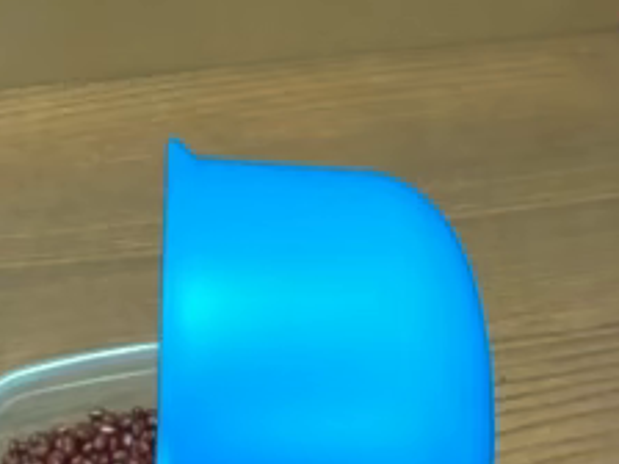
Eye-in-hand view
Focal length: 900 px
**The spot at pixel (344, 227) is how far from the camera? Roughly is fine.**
about 119mm

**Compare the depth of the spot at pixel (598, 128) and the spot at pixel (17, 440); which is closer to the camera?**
the spot at pixel (17, 440)

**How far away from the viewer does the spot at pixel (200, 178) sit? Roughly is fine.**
about 124mm

